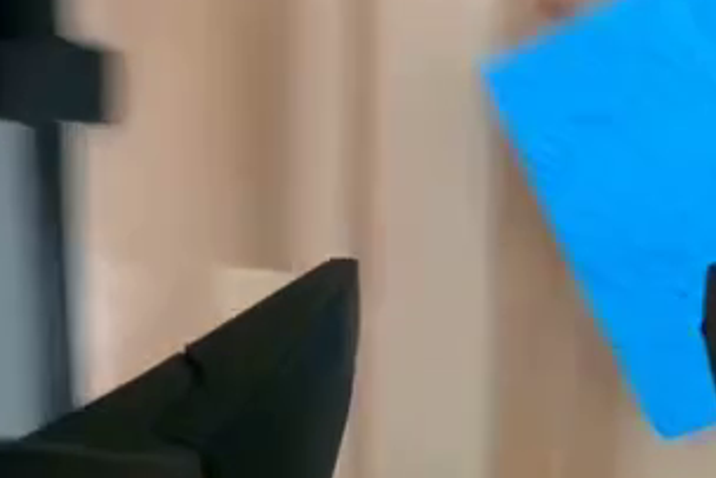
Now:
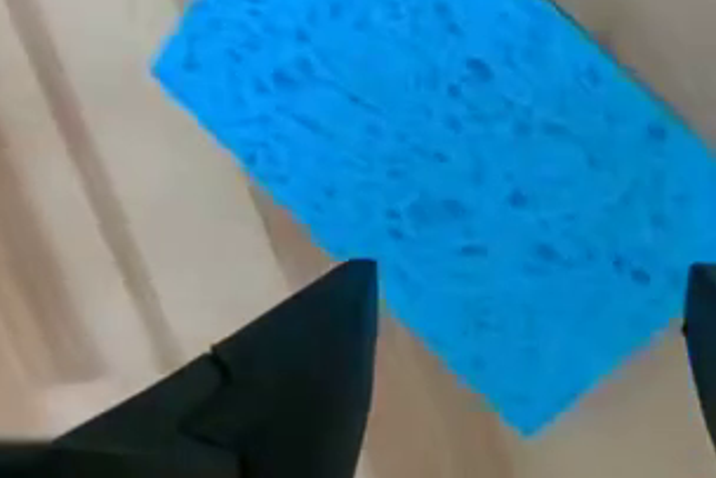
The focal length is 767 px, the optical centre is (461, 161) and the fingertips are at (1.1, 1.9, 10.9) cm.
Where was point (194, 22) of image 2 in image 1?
[533, 51]
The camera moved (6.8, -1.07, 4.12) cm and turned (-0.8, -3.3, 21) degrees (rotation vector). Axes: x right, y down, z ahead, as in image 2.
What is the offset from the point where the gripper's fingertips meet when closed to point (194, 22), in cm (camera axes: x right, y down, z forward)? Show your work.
Match in image 1: (533, 51)
Lens distortion: small
Corrected for the turn = (533, 51) rotated by (0.8, 3.3, -21) degrees = (530, 13)
Shift in x = 530 - 194 = 336 px
Pixels from centre = 530 - 461 = 69 px
Depth = (focal length * move right - pixels from centre * move ahead) / shift = (767 * 6.8 - 69 * 4.12) / 336 = (5215.6 - 284.28) / 336 = 4931.32 / 336 = 14.7 cm
Right of the camera = (x - centre x) * depth / focal length = (194 - 461) * 14.7 / 767 = -5.1 cm
Down from the camera = (y - centre y) * depth / focal length = (22 - 161) * 14.7 / 767 = -2.7 cm
From the fingertips = (right, down, depth) - fingertips = (-5.1, -2.7, 14.7) - (1.1, 1.9, 10.9) = (-6.2, -4.6, 3.8) cm
Between the fingers? no
